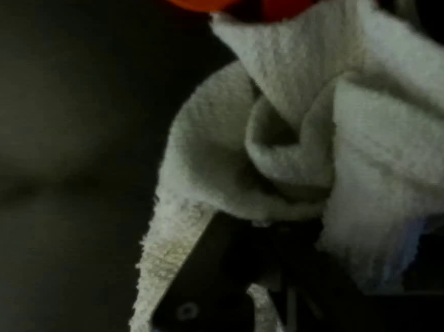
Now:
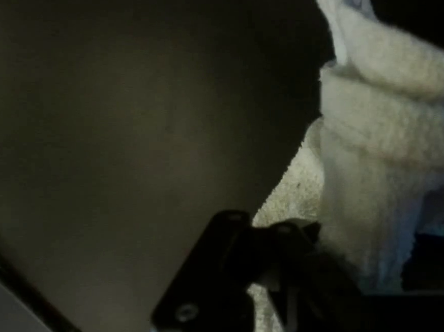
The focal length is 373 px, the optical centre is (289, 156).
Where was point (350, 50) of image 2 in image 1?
moved
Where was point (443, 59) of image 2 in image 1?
moved
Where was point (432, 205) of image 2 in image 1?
moved
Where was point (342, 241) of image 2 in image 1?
moved
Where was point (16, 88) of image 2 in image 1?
out of view
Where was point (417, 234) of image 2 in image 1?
moved
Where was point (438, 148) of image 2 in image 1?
moved
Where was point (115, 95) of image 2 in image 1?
out of view
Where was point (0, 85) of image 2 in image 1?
out of view
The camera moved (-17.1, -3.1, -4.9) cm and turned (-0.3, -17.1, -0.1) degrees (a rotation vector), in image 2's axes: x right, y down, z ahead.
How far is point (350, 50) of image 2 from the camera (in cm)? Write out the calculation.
Match in image 1: it moved, so can't triangulate
Depth by eye ~ 12.3 cm
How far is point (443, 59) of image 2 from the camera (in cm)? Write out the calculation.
Match in image 1: it moved, so can't triangulate
Depth by eye ~ 10.9 cm
